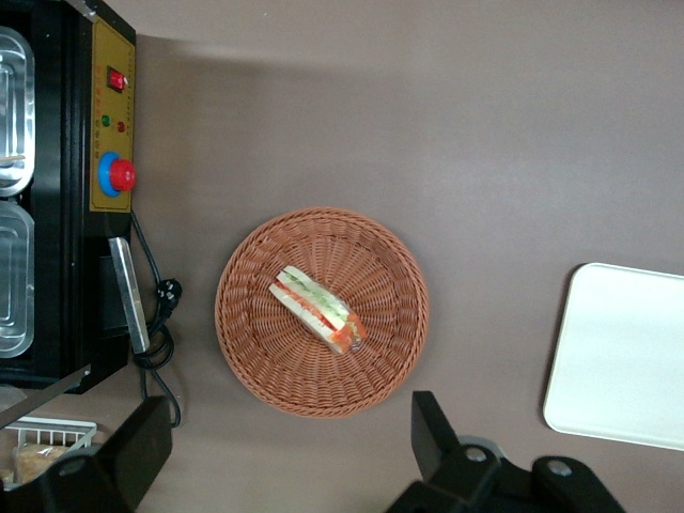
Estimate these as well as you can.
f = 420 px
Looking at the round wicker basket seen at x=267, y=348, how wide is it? 28.8 cm
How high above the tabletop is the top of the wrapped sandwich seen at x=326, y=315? 12.3 cm
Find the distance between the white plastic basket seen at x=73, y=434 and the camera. 62.3 cm
